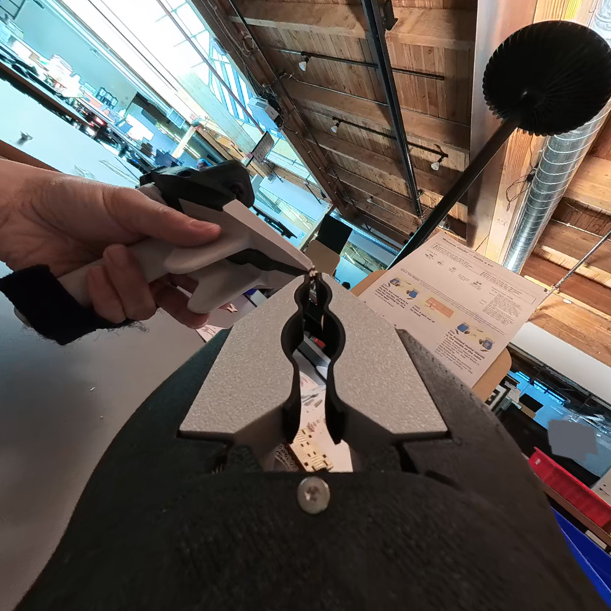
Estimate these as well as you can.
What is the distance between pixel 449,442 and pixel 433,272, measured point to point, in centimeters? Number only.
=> 67.6
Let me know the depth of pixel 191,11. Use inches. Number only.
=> 174.7
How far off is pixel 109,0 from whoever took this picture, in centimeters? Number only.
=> 418.8
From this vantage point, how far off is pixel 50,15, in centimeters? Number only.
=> 406.5
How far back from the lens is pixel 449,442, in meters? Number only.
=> 0.061
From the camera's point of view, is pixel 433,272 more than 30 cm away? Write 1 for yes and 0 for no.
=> 1
